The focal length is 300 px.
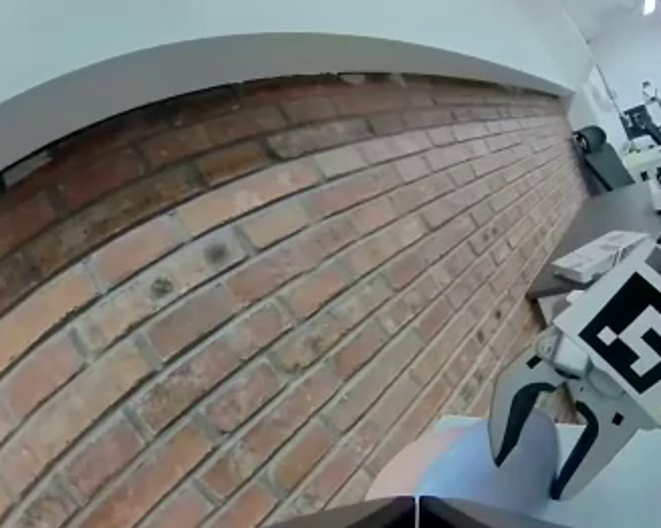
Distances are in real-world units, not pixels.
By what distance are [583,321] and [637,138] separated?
183.42 inches

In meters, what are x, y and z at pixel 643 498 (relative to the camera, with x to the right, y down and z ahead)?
(0.324, 0.235, 0.146)

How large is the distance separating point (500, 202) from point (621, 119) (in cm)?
375.8

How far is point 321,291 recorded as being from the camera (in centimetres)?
52.2

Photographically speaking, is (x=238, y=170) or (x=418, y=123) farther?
(x=418, y=123)

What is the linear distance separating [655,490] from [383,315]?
503mm

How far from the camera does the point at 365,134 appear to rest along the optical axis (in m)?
0.693

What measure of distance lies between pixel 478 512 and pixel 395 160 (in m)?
0.733

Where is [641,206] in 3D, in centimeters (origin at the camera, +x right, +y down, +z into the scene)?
(127.5, -34.8, 90.9)

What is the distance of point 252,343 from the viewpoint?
44.2 cm

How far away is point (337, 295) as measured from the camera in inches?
20.99

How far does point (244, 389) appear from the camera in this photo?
16.26 inches

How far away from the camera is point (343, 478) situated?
1.376 feet

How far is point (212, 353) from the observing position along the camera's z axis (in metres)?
0.414

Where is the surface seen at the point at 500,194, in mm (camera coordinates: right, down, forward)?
(553, -261, 943)

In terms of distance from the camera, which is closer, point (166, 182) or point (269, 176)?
point (166, 182)

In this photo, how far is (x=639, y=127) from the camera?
8.531 ft

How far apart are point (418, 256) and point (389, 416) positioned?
0.345 m

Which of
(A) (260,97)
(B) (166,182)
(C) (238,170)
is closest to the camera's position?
(B) (166,182)

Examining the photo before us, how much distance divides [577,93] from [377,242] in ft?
8.292

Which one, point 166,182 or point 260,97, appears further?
point 260,97

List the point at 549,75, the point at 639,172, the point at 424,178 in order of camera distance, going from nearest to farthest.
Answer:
the point at 424,178, the point at 549,75, the point at 639,172

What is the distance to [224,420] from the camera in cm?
38.6
